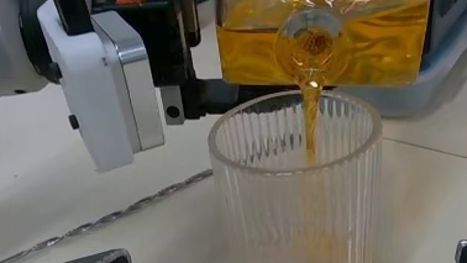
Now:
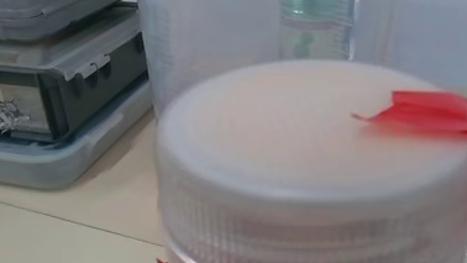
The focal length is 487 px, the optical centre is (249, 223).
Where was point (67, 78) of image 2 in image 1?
out of view
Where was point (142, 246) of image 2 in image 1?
out of view
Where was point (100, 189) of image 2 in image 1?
[453, 119]
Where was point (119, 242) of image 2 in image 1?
out of view
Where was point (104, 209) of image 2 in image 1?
out of view
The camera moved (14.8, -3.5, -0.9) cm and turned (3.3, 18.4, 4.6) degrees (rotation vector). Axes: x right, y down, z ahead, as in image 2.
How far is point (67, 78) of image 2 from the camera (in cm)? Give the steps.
In image 1: out of view, so can't triangulate
Depth ~ 36.8 cm
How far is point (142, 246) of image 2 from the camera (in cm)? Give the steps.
In image 1: out of view, so can't triangulate
Depth ~ 34.5 cm
